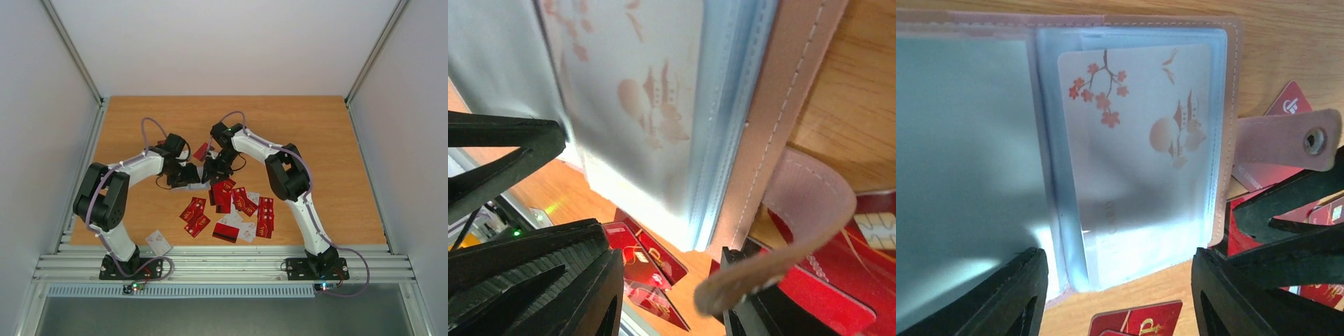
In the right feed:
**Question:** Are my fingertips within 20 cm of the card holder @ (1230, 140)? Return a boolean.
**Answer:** True

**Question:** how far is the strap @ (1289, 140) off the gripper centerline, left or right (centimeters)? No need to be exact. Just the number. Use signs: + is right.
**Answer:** +7

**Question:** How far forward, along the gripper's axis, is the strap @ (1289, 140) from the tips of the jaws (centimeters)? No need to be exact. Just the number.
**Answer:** 3

